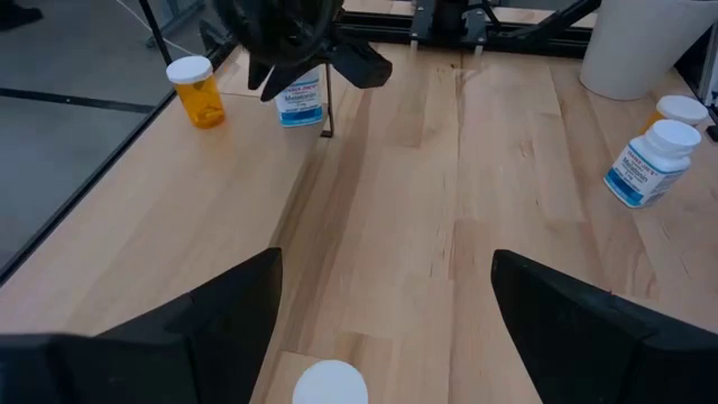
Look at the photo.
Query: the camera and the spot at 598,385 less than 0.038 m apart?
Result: No.
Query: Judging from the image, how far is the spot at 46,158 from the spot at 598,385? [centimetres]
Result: My estimate is 224.8 cm.
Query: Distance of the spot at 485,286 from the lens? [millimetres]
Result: Its depth is about 335 mm.
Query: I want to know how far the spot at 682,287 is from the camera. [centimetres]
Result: It's roughly 33.1 cm from the lens.
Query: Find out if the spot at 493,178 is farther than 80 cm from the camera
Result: No.
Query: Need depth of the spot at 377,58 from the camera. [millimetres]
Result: 283 mm or so.
